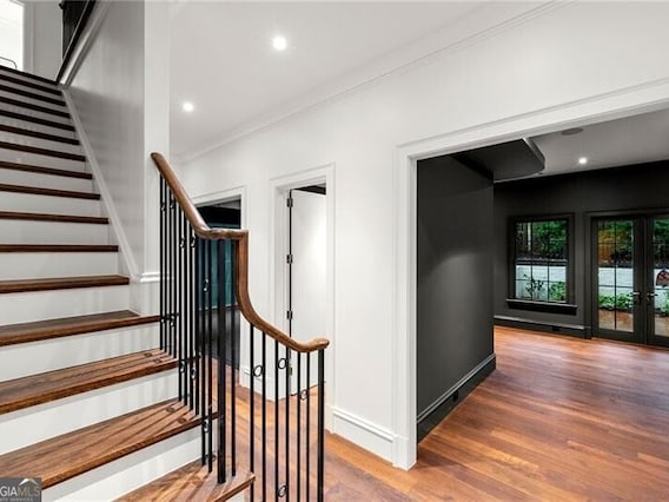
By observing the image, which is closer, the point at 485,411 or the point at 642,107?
the point at 642,107

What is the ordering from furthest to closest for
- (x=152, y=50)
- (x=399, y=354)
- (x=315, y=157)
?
(x=315, y=157), (x=399, y=354), (x=152, y=50)

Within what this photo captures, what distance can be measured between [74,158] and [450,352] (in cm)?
370

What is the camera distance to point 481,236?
413 cm

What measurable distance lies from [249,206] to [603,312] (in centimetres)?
610

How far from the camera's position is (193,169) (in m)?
4.86

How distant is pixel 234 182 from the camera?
160 inches

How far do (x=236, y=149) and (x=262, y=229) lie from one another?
1.07 meters

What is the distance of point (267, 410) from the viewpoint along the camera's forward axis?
3374 millimetres

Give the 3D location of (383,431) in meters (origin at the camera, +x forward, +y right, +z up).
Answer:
(2.55, 0.36, -1.32)

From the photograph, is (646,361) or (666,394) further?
(646,361)

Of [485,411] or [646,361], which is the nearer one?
[485,411]

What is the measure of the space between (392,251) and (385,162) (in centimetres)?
66

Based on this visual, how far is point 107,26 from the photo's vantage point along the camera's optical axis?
103 inches

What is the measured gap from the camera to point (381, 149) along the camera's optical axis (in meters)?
2.60

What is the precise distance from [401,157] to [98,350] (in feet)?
7.01

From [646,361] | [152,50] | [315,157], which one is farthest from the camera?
[646,361]

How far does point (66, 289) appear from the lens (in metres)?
1.92

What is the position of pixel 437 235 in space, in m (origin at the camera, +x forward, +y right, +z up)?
(3.11, 0.93, 0.14)

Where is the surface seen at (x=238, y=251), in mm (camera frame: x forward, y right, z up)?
(1462, -395, -2)

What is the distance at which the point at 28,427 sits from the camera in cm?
141

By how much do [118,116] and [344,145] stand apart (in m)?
1.60

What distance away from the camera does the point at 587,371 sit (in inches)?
170
